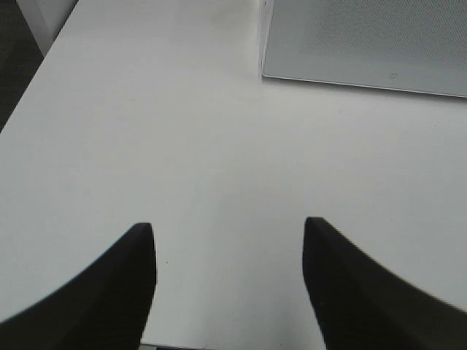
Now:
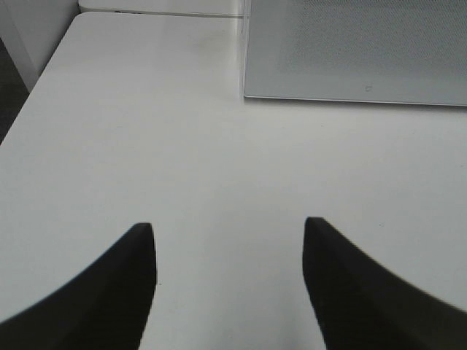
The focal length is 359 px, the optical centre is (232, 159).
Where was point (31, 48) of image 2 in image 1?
[45, 9]
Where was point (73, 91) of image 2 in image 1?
[87, 57]
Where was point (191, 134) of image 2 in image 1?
[204, 112]
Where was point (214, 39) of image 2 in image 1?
[234, 11]
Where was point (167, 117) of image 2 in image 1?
[181, 91]
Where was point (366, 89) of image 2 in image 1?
[389, 77]
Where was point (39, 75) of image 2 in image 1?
[53, 38]
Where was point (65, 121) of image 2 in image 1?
[78, 89]
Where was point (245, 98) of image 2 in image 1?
[263, 77]
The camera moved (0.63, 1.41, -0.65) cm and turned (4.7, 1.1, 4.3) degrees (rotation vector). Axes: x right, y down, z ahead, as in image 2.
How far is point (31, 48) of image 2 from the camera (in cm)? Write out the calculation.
Match in image 1: (45, 9)
Lens distortion: small
Without the rotation = (45, 9) rotated by (-4.7, -1.1, -4.3) degrees = (32, 55)
Disparity in y = 55 - 48 = 7 px, too small to triangulate
Depth by eye: about 55.5 cm
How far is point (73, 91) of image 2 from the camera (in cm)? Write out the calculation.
Match in image 1: (87, 57)
Lens distortion: small
Without the rotation = (87, 57) rotated by (-4.7, -1.1, -4.3) degrees = (76, 99)
Disparity in y = 99 - 91 = 8 px, too small to triangulate
Depth by eye: about 55.0 cm
